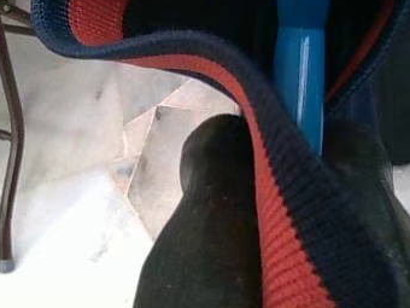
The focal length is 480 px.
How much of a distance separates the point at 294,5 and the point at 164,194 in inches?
30.90

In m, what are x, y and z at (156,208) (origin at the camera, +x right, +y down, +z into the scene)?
(-0.083, 0.093, 0.840)

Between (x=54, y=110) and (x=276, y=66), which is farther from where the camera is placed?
(x=54, y=110)

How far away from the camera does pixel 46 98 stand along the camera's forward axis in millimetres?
1023

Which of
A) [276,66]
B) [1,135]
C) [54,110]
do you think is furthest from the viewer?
[54,110]

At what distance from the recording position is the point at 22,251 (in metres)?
0.860

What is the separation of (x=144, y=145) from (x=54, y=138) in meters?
0.190

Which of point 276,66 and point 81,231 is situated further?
point 81,231

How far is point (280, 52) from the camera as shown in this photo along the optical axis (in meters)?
0.078

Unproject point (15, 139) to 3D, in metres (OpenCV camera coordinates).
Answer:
(-0.314, -0.024, 0.815)

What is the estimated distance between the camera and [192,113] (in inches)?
36.21

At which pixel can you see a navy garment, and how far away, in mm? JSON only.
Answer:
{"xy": [214, 50], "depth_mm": 68}

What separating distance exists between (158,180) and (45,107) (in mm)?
323

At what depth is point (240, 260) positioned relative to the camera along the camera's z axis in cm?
6.3

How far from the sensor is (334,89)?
0.087m

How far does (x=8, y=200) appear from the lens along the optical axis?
0.825m

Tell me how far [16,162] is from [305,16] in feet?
2.697

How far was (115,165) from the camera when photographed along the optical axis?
2.957ft
